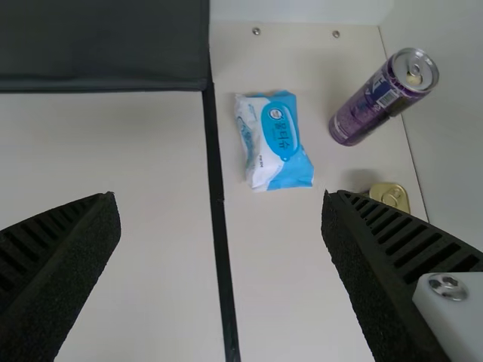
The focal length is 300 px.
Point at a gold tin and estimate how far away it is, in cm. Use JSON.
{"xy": [389, 196], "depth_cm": 38.6}
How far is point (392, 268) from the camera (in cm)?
7.3
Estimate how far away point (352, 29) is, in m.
0.515
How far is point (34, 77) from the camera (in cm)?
37.9
